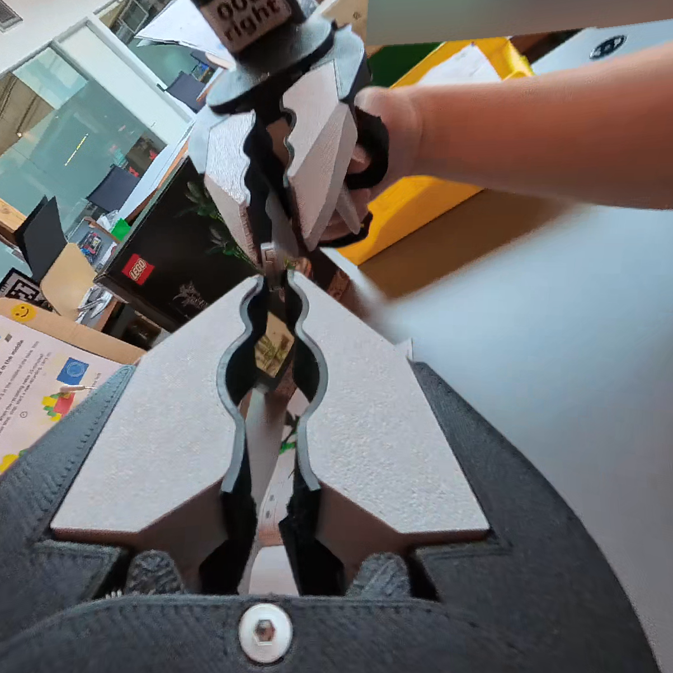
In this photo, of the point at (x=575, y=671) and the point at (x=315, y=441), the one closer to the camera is the point at (x=575, y=671).
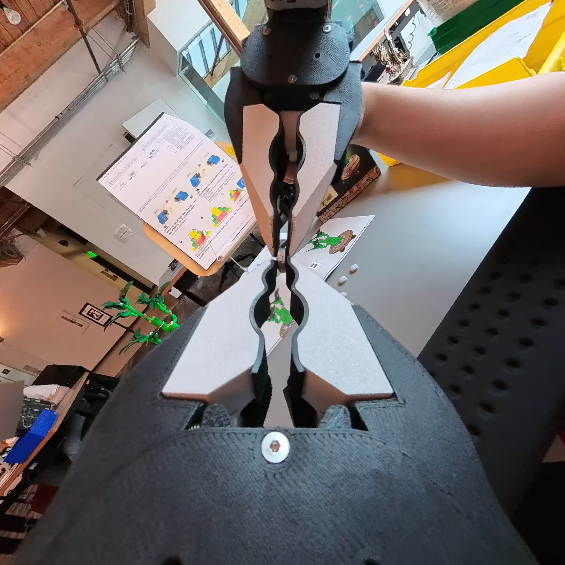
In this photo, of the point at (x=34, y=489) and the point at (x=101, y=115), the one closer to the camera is the point at (x=34, y=489).
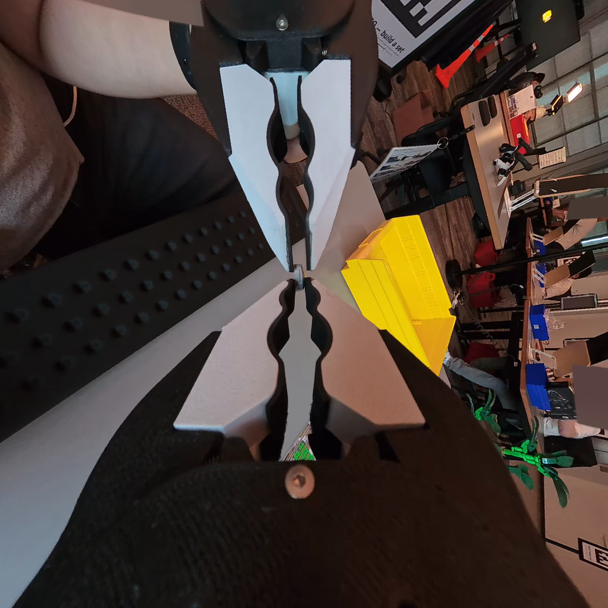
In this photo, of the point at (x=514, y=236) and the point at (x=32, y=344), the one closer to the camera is the point at (x=32, y=344).
